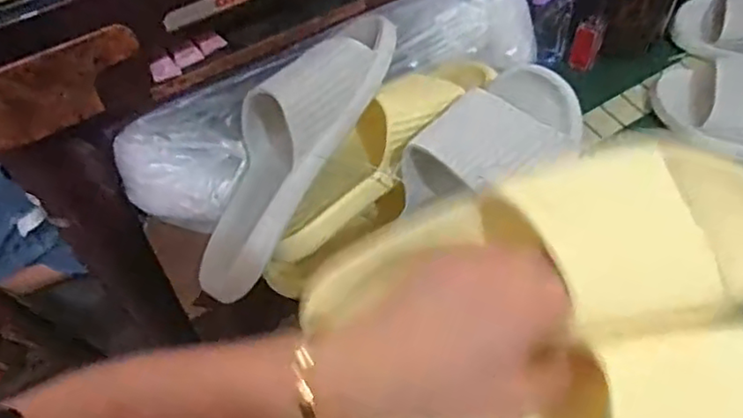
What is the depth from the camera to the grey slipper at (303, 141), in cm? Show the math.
Opposite edges: (376, 15), (201, 292)
True size across the line of sight ≈ 27.3 cm
Size in the image = √((376 - 201)² + (292 - 15)²) = 328 px
Focal length ≈ 630 px
Depth = focal length × true size / size in the image = 630 × 27.3 / 328 = 52.4 cm
